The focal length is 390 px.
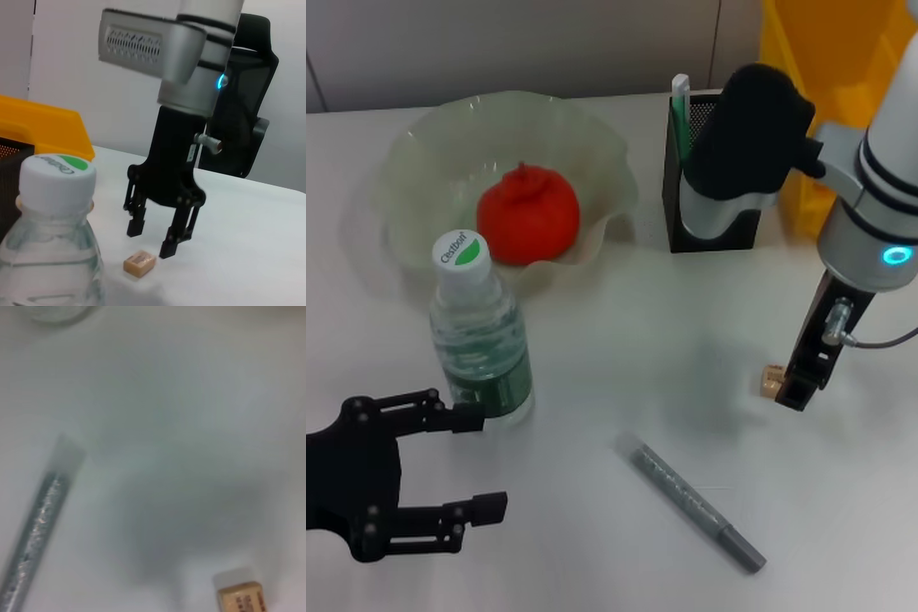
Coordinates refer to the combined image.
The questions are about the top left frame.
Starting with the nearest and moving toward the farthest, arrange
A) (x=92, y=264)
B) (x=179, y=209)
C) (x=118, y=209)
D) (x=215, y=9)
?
1. (x=92, y=264)
2. (x=215, y=9)
3. (x=179, y=209)
4. (x=118, y=209)

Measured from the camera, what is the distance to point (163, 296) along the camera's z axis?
386 mm

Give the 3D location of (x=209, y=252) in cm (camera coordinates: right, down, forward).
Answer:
(7.1, 12.4, 48.3)

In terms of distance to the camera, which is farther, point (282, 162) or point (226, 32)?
point (282, 162)

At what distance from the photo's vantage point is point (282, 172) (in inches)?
95.34

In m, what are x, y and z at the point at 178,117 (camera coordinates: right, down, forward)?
(0.021, -0.030, 0.329)

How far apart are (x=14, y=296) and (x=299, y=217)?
57.2 cm

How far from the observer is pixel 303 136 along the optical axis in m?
2.340

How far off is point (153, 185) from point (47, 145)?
0.285 meters

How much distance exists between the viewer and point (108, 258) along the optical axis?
1.416 ft

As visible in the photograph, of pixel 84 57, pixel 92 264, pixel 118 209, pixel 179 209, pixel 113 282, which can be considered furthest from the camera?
pixel 84 57

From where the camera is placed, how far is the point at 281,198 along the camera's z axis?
0.724 metres

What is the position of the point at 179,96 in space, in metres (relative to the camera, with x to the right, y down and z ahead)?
(0.022, -0.047, 0.318)

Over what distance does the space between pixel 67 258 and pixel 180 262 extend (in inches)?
11.76

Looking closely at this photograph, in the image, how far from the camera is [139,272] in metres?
0.405

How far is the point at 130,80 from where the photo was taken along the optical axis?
2.714 feet

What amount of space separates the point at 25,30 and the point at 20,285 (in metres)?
0.727

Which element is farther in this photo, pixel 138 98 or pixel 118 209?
pixel 138 98

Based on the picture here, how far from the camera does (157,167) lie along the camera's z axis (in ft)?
1.155

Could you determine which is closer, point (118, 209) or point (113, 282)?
point (113, 282)

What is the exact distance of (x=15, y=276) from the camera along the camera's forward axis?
0.547 feet

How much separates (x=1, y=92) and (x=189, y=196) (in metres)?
0.551

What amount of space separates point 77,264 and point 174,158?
0.597ft
